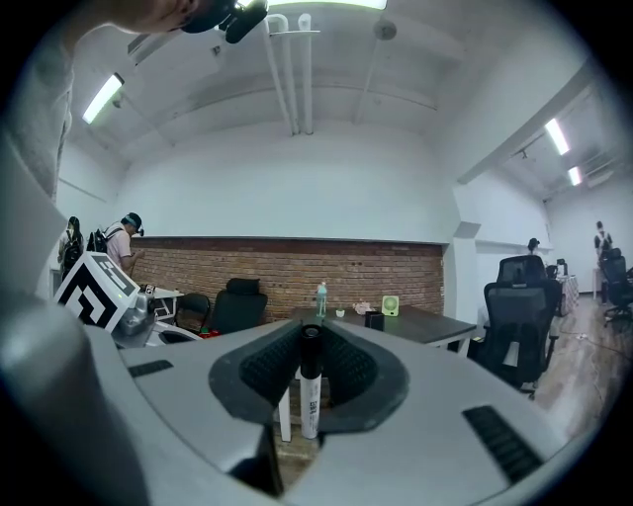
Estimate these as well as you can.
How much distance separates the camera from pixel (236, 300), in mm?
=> 1223 mm
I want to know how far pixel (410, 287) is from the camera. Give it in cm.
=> 143.3 cm
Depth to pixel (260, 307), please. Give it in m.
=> 1.181 m
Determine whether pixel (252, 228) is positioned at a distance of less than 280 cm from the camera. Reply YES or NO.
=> YES
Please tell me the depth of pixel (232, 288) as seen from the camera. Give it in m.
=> 1.283 m
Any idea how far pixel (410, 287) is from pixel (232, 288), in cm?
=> 181.9 cm
